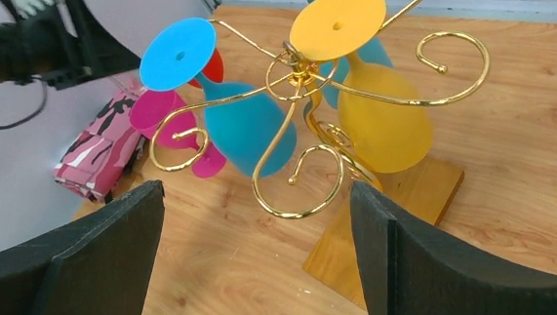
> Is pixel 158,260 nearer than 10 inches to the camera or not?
No
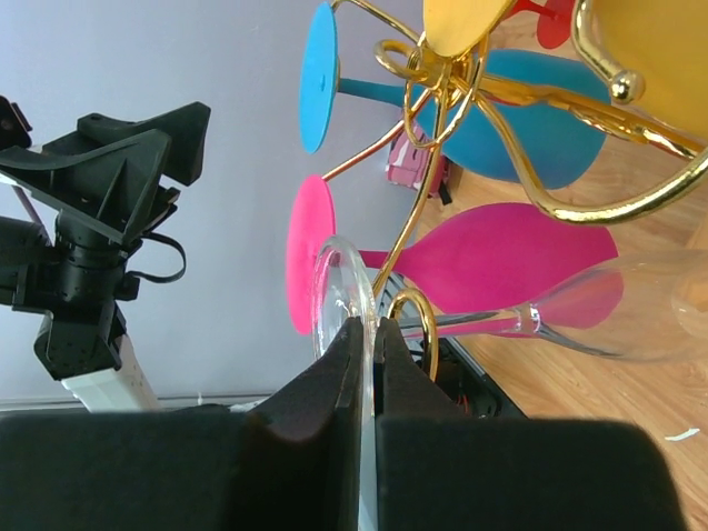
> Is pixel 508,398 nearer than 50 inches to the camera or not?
Yes
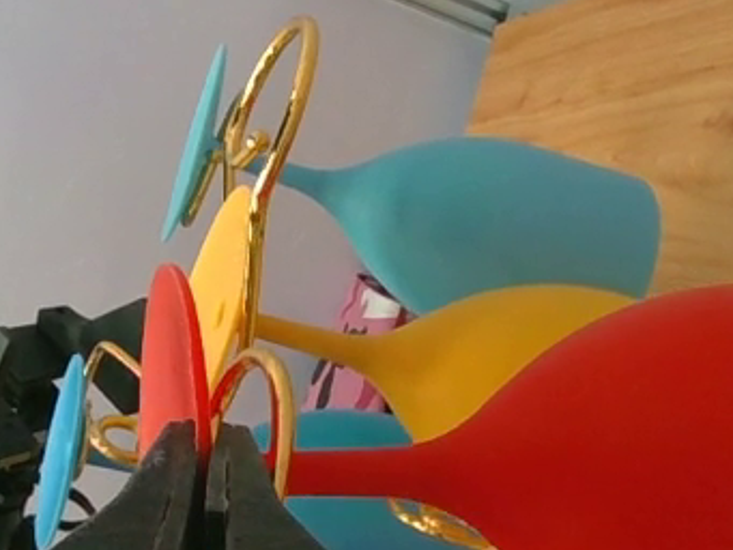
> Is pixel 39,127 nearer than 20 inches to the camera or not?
No
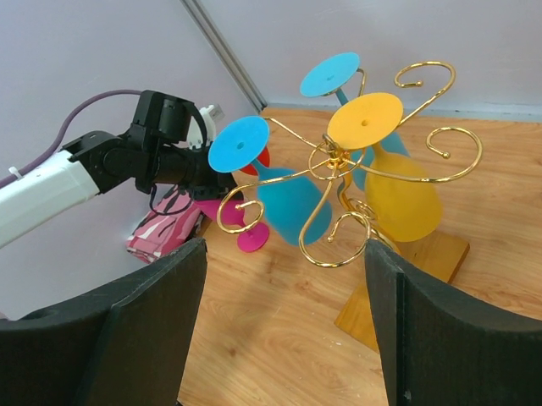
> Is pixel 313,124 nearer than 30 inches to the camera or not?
No
